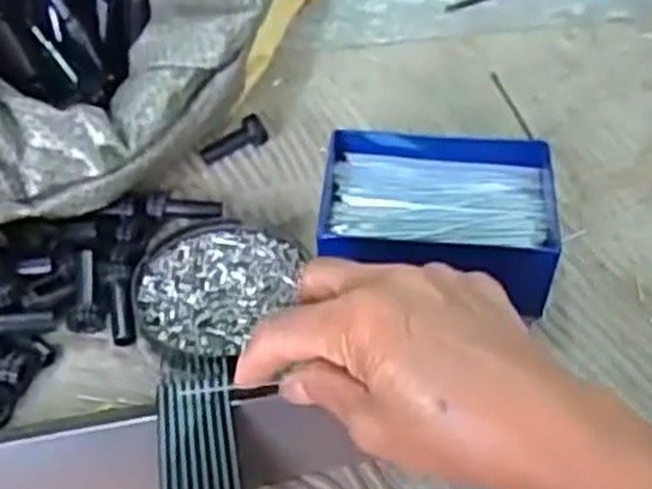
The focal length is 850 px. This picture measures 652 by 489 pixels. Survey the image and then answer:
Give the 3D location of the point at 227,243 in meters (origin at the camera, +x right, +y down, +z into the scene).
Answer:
(-0.049, 0.000, 0.422)

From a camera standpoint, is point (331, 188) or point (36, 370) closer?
point (36, 370)

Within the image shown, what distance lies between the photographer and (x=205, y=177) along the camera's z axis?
1.546 feet

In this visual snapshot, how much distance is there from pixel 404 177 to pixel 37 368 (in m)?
0.194

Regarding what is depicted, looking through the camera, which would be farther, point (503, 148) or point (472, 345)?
point (503, 148)

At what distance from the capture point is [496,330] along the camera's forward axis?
28.1cm

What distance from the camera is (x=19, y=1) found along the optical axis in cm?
49.6

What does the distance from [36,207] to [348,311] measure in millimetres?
193

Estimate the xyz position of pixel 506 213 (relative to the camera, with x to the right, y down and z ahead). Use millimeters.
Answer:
(85, -14, 400)

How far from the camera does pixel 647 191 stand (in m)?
0.462

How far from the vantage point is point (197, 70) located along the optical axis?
0.396 meters

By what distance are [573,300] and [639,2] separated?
291 mm

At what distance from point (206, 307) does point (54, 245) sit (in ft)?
0.267

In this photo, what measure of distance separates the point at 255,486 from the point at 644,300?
0.206 m

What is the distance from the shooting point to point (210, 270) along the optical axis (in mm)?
412

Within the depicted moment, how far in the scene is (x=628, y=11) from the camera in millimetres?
590

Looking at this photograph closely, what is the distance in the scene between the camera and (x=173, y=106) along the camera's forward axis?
1.298ft

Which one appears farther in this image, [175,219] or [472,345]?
[175,219]

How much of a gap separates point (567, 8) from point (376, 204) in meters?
0.273

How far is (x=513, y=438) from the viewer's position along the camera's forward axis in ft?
0.841

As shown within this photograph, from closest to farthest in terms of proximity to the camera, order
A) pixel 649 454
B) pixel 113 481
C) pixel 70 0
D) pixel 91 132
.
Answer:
pixel 649 454, pixel 113 481, pixel 91 132, pixel 70 0

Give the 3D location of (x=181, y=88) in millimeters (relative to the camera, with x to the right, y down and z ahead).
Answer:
(-66, -71, 395)

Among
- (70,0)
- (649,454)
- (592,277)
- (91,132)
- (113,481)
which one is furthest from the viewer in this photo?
(70,0)
